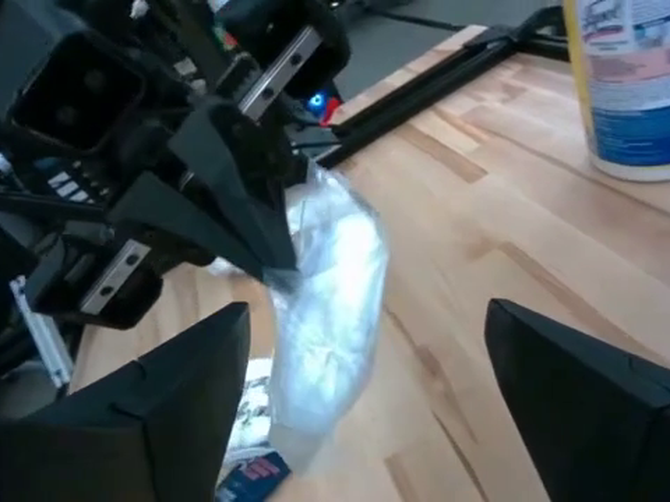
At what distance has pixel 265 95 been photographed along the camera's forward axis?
0.20 metres

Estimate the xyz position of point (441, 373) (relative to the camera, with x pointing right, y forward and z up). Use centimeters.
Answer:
(7.7, 32.9, -8.8)

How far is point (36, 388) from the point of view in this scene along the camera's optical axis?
2189 mm

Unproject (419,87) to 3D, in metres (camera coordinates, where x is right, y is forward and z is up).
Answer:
(0.122, 0.659, 0.238)

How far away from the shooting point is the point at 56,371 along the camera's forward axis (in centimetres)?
56.2

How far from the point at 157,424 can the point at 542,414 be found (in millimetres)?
67

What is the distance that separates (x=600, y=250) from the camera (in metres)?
0.34

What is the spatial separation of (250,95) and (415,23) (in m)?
4.04

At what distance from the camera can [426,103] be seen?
635mm

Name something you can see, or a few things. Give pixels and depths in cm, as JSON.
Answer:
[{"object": "packet", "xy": [331, 301], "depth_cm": 14.7}]

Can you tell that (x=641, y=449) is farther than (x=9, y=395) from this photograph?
No

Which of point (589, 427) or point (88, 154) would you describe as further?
point (88, 154)

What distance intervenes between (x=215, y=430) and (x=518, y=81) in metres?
0.60

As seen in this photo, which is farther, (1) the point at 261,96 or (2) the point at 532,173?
(2) the point at 532,173

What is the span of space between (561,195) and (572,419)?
1.205ft

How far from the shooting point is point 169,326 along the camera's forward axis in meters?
0.54

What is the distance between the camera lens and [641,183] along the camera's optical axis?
367mm

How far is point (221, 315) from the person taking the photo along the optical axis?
96 millimetres
